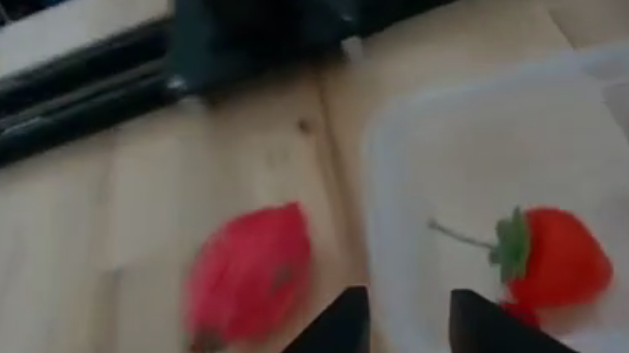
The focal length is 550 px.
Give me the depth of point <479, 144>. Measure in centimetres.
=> 27
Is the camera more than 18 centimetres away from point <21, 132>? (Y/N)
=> Y
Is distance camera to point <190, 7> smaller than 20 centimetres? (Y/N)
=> N
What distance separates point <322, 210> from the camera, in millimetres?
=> 279
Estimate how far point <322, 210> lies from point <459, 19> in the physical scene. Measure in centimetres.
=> 15
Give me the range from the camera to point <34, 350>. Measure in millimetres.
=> 291
